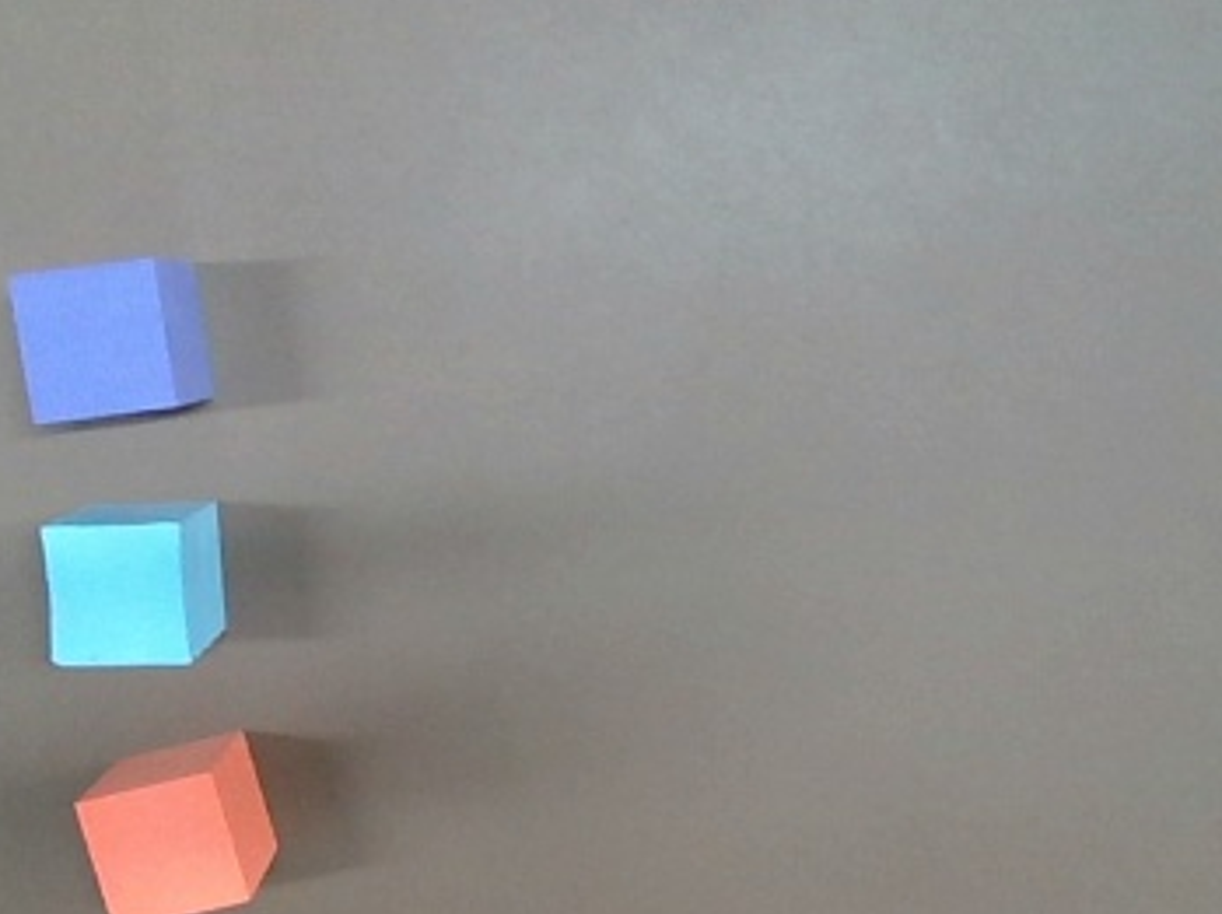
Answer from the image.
Input: From the orange block located at [176, 817], how far is the blue block located at [113, 334]? No need to be exact. Tell me briefly.
Output: Estimated: 20 cm.
Input: gripper aperture needed for the blue block located at [113, 334]? No need to be exact. Tell me briefly.
Output: Somewhere near 8 cm.
